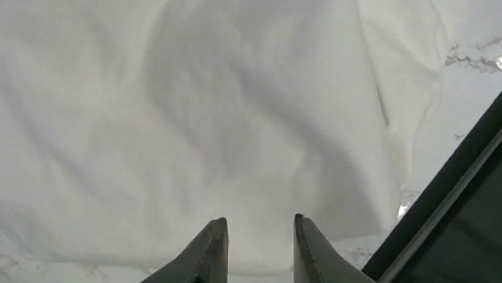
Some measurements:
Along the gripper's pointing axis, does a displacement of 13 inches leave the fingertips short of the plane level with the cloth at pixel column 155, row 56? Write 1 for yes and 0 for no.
0
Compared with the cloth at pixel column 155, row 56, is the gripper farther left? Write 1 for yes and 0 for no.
0
